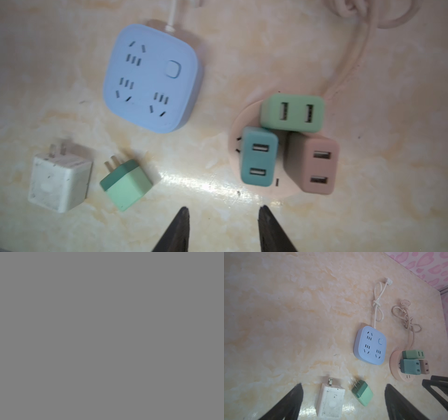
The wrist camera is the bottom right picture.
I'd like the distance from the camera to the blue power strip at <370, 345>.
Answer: 27.5 centimeters
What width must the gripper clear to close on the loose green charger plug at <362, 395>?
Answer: 4.3 centimeters
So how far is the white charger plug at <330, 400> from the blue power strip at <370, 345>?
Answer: 16.6 centimeters
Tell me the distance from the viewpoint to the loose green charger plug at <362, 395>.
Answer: 24.2 centimeters
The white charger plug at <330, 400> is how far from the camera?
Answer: 20.5 centimeters
